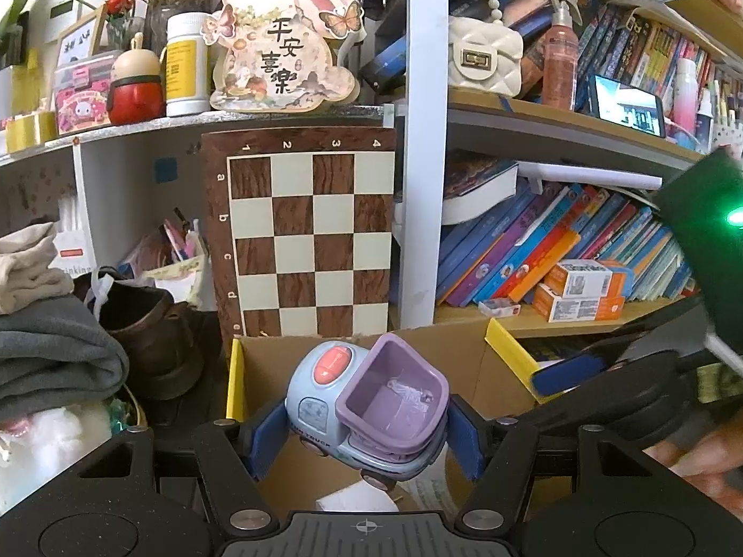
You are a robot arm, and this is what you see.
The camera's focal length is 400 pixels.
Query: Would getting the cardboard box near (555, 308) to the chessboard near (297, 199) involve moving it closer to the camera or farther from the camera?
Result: Closer.
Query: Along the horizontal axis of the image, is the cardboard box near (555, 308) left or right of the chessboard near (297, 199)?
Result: Right.
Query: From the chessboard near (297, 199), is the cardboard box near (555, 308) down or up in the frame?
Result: Down.
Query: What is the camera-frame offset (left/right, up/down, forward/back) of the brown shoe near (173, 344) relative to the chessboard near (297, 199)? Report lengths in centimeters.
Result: Left by 12.3 cm, down by 11.4 cm, forward by 3.9 cm.
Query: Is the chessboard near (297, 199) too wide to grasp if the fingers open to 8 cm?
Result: Yes.
